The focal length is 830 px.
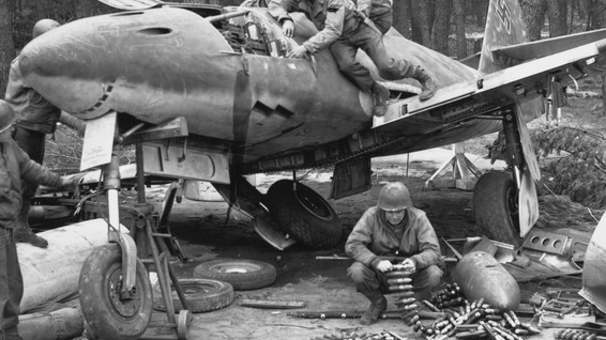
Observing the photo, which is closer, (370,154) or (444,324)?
(444,324)

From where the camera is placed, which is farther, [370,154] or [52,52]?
[370,154]

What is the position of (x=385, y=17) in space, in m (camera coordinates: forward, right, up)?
(9.61, 0.97, 1.78)

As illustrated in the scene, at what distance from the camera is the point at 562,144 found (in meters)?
13.4

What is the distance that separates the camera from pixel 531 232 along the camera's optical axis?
9965mm

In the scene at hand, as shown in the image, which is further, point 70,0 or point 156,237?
point 70,0

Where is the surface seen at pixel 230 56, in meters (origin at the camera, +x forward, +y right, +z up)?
(7.64, -0.67, 1.05)

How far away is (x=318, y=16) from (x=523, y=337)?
4147 mm

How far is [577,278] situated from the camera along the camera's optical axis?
9.01 metres

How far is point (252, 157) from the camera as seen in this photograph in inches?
378

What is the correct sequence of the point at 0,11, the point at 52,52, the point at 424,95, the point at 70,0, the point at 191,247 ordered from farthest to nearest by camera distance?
the point at 70,0 → the point at 0,11 → the point at 191,247 → the point at 424,95 → the point at 52,52

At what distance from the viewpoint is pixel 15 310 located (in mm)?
6359

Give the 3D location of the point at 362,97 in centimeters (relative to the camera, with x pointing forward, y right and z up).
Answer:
(915, 66, 80)

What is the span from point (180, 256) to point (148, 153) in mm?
2564

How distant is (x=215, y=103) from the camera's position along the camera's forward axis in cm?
754

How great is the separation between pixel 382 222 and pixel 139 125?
234cm

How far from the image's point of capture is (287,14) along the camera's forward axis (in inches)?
352

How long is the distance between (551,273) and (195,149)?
412 cm

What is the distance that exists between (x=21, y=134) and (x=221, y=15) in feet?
8.37

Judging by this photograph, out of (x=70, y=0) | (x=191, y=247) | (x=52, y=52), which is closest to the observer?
(x=52, y=52)

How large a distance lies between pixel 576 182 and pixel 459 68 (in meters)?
2.84

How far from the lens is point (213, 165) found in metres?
8.17

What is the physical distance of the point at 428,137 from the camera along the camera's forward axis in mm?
10642
